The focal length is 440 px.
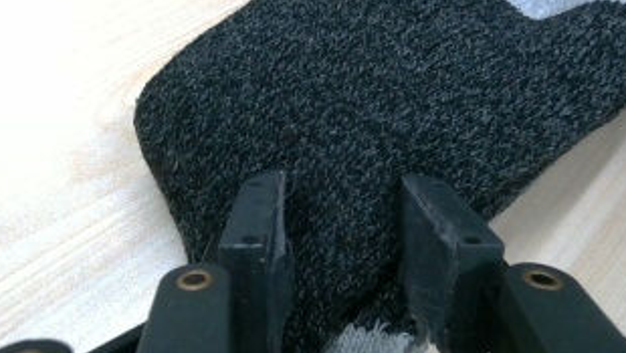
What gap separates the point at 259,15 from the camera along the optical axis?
0.425ft

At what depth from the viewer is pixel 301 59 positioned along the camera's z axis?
4.65 inches

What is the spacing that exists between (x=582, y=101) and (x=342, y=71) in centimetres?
6.0

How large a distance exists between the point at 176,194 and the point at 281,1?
0.069 m

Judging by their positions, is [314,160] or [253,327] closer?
[253,327]

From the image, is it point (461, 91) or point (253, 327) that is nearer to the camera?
point (253, 327)

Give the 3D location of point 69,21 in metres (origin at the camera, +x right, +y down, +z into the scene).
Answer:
(-0.096, -0.061, 0.170)

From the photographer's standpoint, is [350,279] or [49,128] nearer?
[350,279]

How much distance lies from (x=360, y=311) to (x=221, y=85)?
6.5 centimetres

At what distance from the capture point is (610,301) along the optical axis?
0.140m

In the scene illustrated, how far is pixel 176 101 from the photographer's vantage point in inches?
4.36

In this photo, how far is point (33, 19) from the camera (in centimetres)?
16.9

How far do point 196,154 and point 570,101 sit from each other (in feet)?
0.300

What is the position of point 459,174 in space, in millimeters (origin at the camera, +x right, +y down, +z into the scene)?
(33, 0, 100)

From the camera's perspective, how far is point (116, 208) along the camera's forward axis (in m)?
0.135

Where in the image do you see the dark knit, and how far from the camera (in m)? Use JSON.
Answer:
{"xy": [404, 87], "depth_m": 0.112}

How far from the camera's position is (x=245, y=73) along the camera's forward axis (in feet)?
0.375

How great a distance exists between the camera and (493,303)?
7.1 centimetres
